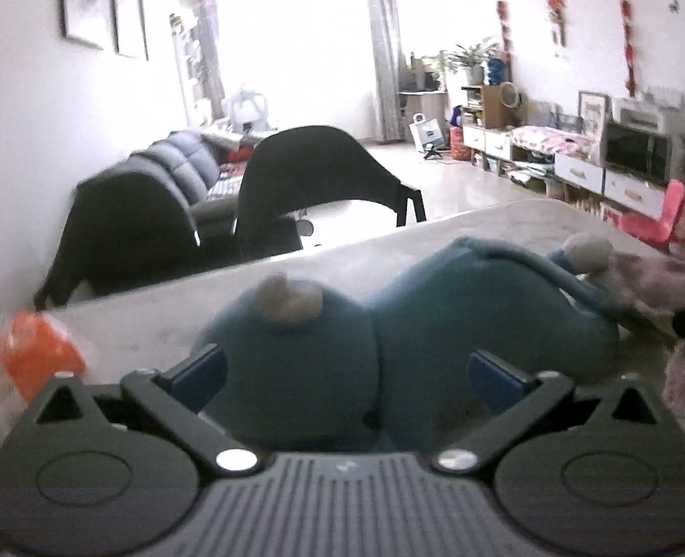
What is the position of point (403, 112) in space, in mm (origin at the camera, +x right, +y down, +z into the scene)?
(783, -2121, 4474)

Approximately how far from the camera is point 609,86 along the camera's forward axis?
5.746 ft

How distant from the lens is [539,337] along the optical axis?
22.5 centimetres

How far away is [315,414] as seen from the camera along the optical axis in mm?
194

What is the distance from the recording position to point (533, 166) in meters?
2.458

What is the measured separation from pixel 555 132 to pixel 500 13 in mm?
1273

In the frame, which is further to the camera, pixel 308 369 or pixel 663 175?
pixel 663 175

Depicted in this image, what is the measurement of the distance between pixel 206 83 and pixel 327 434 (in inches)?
186.60

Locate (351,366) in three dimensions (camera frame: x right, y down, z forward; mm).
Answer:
(5, 47, 201)

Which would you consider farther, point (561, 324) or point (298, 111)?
point (298, 111)

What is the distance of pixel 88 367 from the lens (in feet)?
1.080

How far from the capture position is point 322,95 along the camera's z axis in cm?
433.6

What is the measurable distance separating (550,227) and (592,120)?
91.09 inches

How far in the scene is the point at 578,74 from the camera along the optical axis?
1.990 m

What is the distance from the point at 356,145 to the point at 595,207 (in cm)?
185.4

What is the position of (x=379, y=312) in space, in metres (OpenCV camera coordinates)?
(0.022, 0.020, 0.226)

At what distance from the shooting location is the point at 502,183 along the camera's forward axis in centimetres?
289.5

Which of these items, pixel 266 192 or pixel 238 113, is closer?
pixel 266 192

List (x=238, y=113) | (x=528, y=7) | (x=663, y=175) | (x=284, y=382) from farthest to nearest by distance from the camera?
(x=238, y=113) → (x=528, y=7) → (x=663, y=175) → (x=284, y=382)

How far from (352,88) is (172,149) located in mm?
3086

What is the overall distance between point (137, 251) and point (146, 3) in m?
2.472

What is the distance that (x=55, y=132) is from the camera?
99.5 centimetres

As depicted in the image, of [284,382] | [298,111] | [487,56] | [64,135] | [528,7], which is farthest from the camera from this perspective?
[298,111]
